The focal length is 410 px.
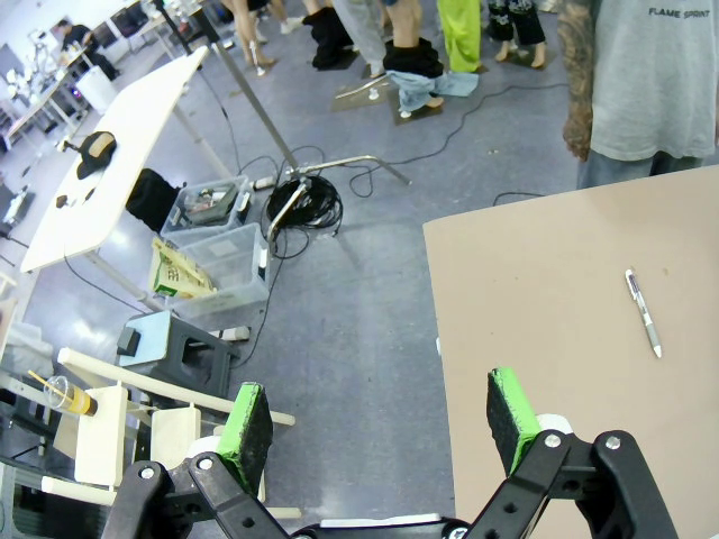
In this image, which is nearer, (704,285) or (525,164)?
(704,285)

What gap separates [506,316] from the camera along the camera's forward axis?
1.836ft

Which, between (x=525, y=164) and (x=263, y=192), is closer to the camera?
(x=525, y=164)

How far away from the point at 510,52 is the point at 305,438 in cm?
246.9

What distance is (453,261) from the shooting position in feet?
2.08

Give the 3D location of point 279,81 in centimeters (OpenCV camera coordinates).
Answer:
(-64.4, -155.7, 298.0)

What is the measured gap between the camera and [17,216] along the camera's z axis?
382.0cm

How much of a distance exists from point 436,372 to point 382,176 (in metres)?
1.05

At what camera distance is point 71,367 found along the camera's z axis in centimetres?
94.5

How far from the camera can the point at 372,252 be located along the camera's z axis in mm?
1801

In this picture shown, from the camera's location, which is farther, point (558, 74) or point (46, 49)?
point (46, 49)

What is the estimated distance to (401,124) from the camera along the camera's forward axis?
7.198ft

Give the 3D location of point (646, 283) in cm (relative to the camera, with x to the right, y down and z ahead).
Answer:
(43.0, 1.2, 50.4)

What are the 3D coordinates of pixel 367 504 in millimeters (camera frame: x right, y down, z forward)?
(29, 784, 1242)

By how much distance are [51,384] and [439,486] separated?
4.107ft

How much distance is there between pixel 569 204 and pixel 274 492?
1360mm

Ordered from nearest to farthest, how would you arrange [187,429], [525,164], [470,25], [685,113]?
[685,113] → [187,429] → [525,164] → [470,25]

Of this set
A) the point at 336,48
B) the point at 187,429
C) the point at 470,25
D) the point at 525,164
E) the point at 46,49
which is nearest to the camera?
the point at 187,429

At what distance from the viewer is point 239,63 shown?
3542 mm

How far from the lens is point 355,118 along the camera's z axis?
2.37 metres

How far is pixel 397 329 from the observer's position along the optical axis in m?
1.57

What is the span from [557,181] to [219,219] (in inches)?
68.27

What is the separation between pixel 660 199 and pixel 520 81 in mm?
1876
